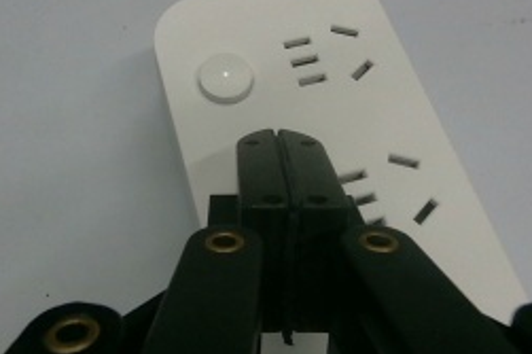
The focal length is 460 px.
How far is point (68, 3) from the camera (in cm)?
17.4
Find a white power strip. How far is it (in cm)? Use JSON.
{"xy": [282, 58], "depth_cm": 13.0}
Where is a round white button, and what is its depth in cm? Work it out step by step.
Location: (225, 73)
Edges: (200, 78), (253, 78)
Span in pixels = 253 - 200 = 53 px
Real span ≈ 1.4 cm
Distance = focal length × real span / span in pixels = 460 × 1.4 / 53 = 12.2 cm
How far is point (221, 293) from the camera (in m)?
0.064
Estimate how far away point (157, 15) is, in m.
0.172
